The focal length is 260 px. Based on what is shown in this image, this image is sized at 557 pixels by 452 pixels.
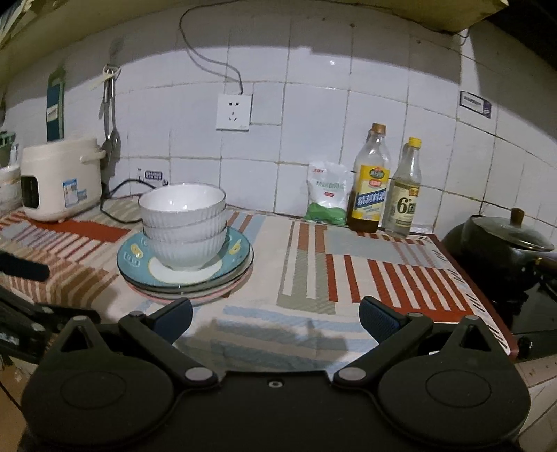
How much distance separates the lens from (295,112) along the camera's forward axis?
57.1 cm

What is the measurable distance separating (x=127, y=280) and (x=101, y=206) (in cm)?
49.7

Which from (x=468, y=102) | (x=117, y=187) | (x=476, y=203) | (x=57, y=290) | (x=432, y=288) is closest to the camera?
(x=57, y=290)

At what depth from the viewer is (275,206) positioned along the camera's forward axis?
0.682 metres

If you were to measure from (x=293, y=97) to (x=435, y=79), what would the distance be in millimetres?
382

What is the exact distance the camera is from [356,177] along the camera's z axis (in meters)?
0.589

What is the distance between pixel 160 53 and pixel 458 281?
918 millimetres

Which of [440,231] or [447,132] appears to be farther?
[440,231]

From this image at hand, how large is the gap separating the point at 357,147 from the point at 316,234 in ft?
0.801

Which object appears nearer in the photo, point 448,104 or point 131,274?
point 131,274

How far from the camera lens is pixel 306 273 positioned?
16.75 inches

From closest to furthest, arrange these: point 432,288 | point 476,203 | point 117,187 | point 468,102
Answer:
point 432,288 → point 468,102 → point 476,203 → point 117,187

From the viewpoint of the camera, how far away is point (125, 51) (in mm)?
521

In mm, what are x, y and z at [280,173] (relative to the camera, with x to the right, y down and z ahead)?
(15, -172, 643)

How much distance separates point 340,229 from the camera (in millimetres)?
604

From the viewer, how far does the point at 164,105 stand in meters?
0.593

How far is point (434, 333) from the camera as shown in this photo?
0.259ft

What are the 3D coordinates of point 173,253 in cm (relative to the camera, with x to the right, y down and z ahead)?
(-12.6, 1.5, 30.6)

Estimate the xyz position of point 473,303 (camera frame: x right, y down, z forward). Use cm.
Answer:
(36.2, 11.2, 36.0)

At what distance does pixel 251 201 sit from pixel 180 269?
378 mm

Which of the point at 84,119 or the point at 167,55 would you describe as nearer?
the point at 167,55

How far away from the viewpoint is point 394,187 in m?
0.570

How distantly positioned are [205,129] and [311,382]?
674mm
